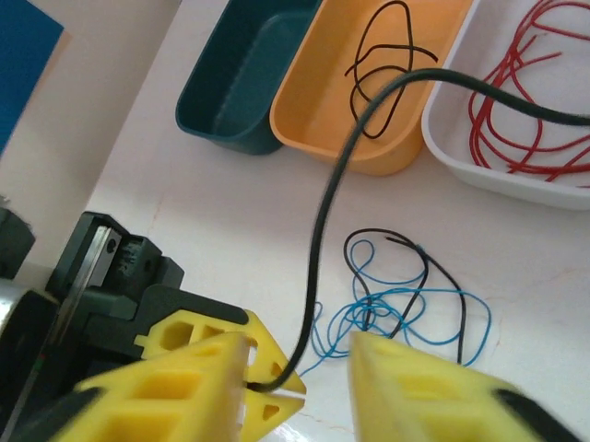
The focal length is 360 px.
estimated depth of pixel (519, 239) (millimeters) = 293
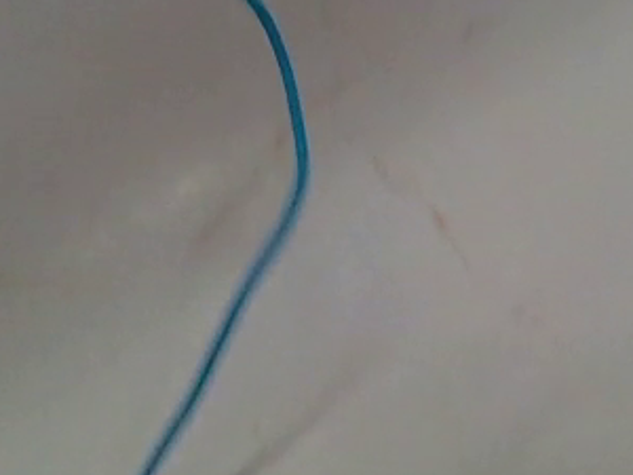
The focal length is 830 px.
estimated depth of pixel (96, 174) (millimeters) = 162
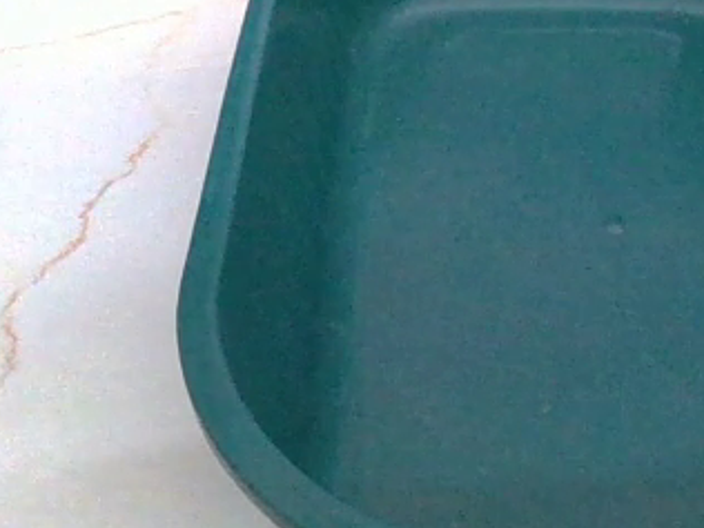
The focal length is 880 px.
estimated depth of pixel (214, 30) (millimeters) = 297
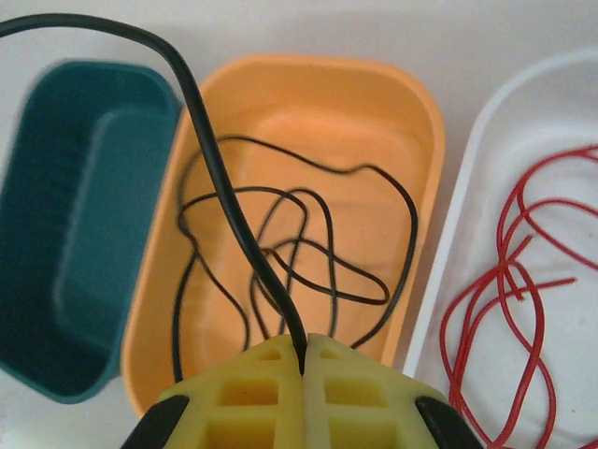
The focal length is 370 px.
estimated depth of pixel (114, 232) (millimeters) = 330
